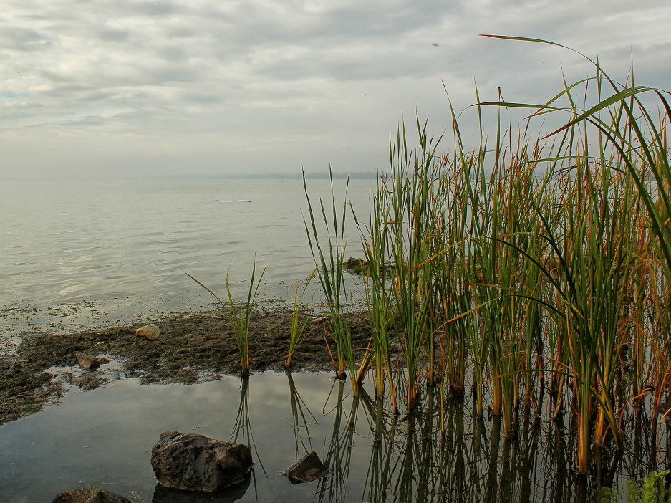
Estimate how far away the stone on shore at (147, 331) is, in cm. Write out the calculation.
Edges: (137, 329), (158, 335)
Real size ≈ 23.8 cm
Size in pixels = √((158 - 137)² + (335 - 329)²) = 22 px
Focal length ≈ 550 px
Distance from the camera = focal length · real size / size in pixels = 550 · 23.8 / 22 = 595.0 cm
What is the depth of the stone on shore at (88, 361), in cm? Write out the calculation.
Edges: (74, 354), (105, 362)
Real size ≈ 29.0 cm
Size in pixels = √((105 - 74)² + (362 - 354)²) = 32 px
Distance from the camera = focal length · real size / size in pixels = 550 · 29.0 / 32 = 498.4 cm
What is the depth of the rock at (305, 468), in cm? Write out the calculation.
Edges: (283, 475), (316, 452)
Real size ≈ 22.9 cm
Size in pixels = √((316 - 283)² + (475 - 452)²) = 40 px
Distance from the camera = focal length · real size / size in pixels = 550 · 22.9 / 40 = 314.9 cm
